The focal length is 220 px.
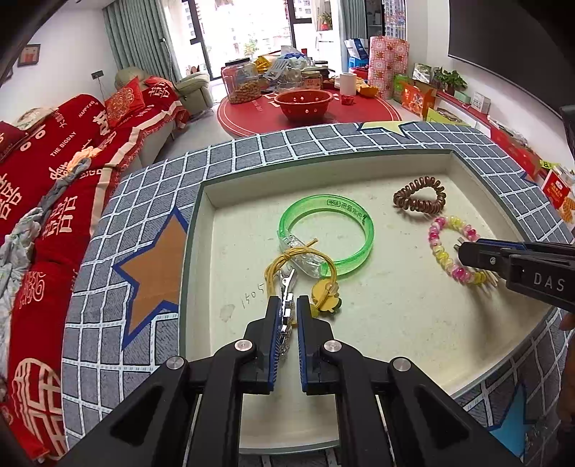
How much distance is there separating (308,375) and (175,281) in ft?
0.496

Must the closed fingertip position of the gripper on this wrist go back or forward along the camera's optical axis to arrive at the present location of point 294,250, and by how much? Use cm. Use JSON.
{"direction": "forward", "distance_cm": 1.9}

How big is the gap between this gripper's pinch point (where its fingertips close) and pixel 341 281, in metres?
0.045

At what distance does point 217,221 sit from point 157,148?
1.565m

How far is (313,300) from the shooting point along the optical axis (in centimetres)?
14.2

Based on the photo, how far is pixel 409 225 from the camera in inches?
6.95

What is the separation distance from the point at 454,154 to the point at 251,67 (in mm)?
1169

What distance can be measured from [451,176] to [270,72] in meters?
1.091

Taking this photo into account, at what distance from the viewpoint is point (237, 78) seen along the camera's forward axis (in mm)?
924

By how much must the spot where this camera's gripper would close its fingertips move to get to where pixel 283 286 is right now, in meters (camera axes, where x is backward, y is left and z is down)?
(-0.018, 0.005, -0.007)

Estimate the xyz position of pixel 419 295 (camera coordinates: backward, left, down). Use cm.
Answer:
(-13.9, -9.4, 3.6)

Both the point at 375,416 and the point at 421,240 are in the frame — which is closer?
the point at 375,416

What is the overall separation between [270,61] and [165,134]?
100.1cm

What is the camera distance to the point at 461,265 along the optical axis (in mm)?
146

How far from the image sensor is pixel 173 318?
0.153 meters

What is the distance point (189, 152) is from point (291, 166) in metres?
0.216

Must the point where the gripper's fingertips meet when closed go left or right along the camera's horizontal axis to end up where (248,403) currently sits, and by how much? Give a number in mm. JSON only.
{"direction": "left", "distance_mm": 26}

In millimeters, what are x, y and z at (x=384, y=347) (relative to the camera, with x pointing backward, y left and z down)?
(-122, -60, 65)

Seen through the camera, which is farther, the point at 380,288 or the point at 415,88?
the point at 415,88

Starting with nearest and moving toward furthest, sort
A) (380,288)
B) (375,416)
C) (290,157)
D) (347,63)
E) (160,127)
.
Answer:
(375,416)
(380,288)
(290,157)
(160,127)
(347,63)

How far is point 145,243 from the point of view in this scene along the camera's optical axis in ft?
0.672

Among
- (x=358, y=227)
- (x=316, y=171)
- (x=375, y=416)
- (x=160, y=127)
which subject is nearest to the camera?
(x=375, y=416)

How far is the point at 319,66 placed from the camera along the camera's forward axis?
2.955 feet

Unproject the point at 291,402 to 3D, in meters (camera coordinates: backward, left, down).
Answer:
(-0.110, -0.001, 0.094)

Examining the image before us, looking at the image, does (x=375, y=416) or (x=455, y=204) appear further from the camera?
(x=455, y=204)

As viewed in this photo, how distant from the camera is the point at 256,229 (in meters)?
0.194

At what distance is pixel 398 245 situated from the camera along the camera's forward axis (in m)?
0.166
